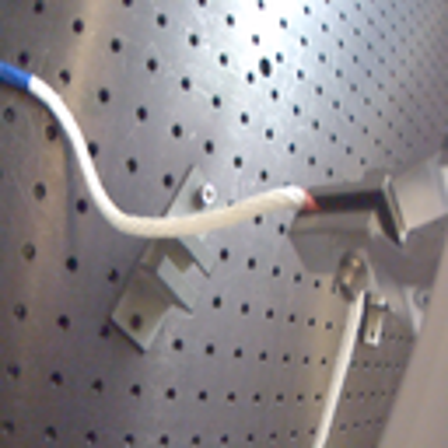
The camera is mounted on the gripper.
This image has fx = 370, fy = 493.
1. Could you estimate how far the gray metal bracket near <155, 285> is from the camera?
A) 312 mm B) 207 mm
B) 207 mm
